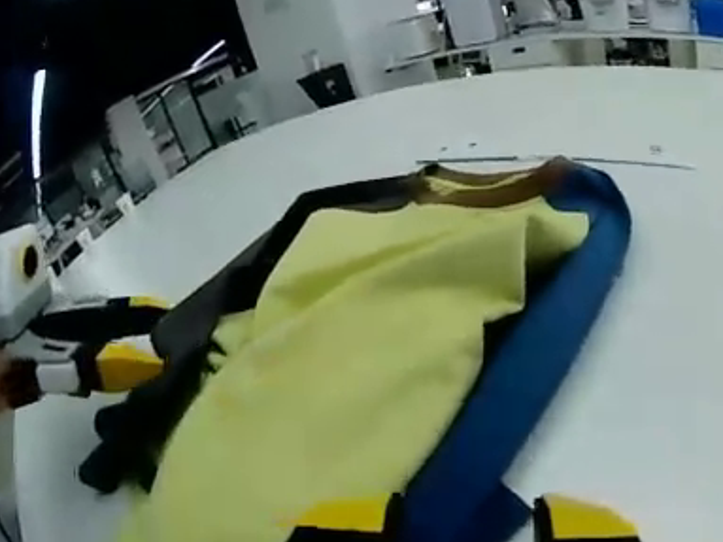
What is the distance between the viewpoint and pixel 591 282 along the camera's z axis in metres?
0.160

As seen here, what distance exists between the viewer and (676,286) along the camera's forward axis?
155mm

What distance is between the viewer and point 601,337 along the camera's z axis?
0.154m

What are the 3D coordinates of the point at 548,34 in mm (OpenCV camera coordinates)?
(920, -1342, 1735)

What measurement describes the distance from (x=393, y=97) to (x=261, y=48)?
2.552 metres

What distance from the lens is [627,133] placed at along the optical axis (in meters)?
0.336

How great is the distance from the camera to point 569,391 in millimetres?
139

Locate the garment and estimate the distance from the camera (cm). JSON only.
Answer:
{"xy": [342, 338], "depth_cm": 17.5}

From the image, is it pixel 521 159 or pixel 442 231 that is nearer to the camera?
pixel 442 231

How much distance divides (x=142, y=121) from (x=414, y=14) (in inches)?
177.99

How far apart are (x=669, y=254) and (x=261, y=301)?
0.798ft

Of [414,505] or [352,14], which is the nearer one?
[414,505]

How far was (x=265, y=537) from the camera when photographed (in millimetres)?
115

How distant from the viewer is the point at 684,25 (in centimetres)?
127.2

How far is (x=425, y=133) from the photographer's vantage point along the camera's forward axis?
548mm

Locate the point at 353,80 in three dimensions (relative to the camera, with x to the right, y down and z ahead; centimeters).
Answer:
(-11.7, -134.1, 259.2)

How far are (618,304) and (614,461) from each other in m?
0.086

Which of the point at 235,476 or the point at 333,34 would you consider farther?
the point at 333,34

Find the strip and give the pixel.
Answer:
[589, 159]
